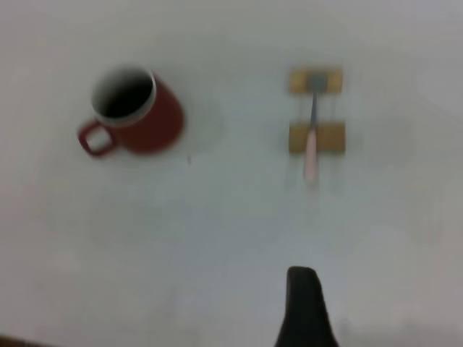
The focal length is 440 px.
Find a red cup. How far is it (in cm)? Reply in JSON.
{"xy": [139, 112], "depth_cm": 46.6}
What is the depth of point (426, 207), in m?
0.45
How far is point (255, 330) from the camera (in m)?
0.45
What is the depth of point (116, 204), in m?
0.53
